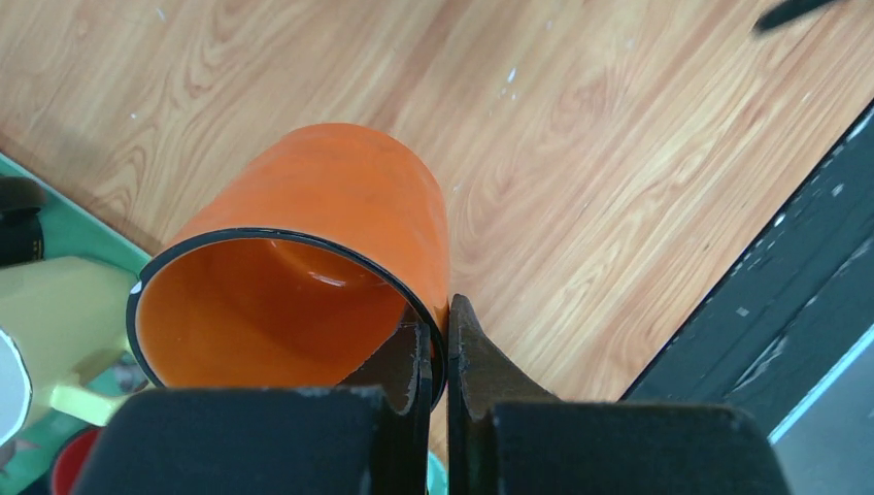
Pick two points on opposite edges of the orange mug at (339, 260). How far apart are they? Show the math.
Real size ≈ 7.5 cm
Edges: (165, 249), (448, 267)
Size in pixels = √((448 − 165)² + (267 − 249)²) = 284 px
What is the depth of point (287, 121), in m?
0.286
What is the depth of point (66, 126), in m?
0.281
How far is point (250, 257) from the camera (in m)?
0.156
